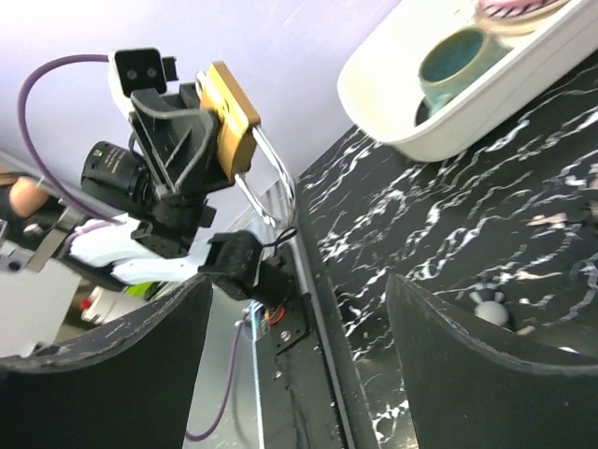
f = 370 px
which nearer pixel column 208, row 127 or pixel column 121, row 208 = pixel column 208, row 127
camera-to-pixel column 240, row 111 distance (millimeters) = 221
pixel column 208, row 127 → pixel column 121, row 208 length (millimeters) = 194
